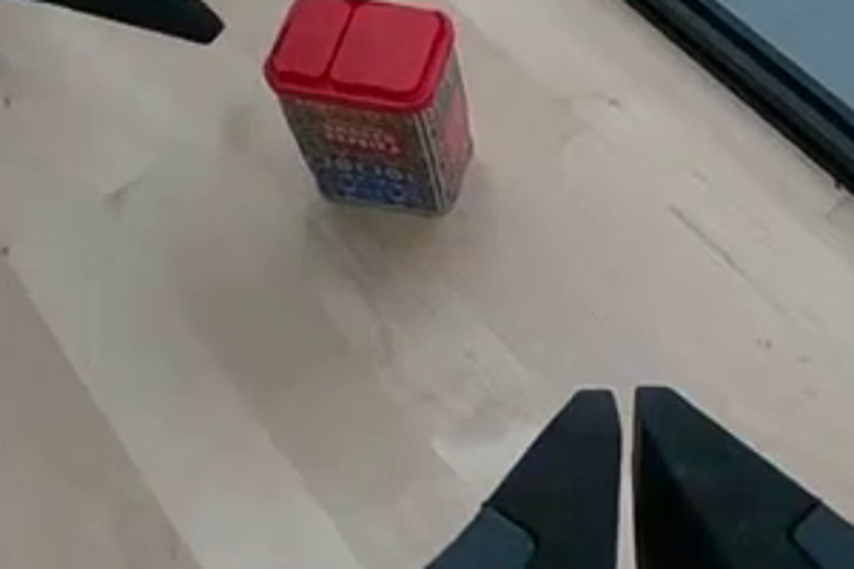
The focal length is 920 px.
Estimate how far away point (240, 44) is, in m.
0.452
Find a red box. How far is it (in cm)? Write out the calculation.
Position in the image: (368, 100)
Endpoints: (270, 87), (465, 116)
Size in pixels = √((465 - 270)² + (116 - 87)²) = 197 px
Real size ≈ 7.6 cm
Depth = focal length × real size / size in pixels = 920 × 7.6 / 197 = 35.5 cm
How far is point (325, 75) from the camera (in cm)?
33.8
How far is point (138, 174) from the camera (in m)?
0.419
